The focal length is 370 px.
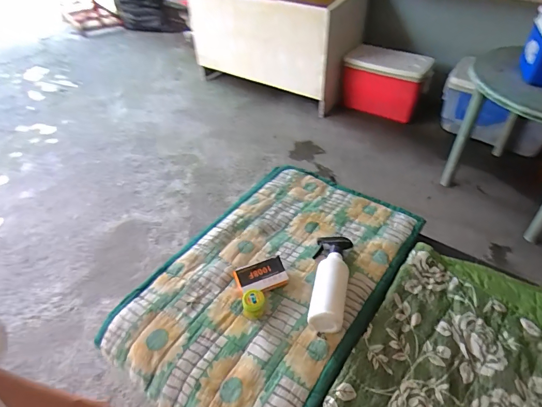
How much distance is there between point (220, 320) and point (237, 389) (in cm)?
14.3

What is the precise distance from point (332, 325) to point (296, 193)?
42.5 centimetres

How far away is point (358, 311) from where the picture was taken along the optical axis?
0.762m

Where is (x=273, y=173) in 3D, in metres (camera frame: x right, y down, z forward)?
(0.009, -0.091, 1.112)

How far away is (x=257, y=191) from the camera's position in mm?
1048

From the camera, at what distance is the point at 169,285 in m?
0.835

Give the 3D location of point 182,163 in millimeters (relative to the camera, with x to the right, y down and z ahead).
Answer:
(-555, -250, 2383)

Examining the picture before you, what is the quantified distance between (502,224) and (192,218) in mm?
1671

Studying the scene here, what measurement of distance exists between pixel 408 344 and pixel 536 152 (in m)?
2.279

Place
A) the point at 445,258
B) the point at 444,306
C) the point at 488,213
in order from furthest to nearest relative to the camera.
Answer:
the point at 488,213
the point at 445,258
the point at 444,306

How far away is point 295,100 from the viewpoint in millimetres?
2846

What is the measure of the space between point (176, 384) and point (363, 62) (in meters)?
2.498

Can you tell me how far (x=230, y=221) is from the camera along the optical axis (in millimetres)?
959

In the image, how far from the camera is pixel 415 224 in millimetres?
934

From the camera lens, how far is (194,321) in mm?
764

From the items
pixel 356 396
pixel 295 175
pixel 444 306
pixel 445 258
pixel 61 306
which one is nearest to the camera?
pixel 356 396

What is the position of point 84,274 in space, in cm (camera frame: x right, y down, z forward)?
(-86.4, 33.0, 178.6)

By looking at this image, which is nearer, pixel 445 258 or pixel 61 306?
pixel 445 258

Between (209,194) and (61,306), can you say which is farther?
(209,194)

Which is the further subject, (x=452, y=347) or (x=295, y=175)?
(x=295, y=175)

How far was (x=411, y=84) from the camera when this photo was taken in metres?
2.469

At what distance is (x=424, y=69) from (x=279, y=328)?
2.347 meters

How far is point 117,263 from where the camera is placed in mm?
1868
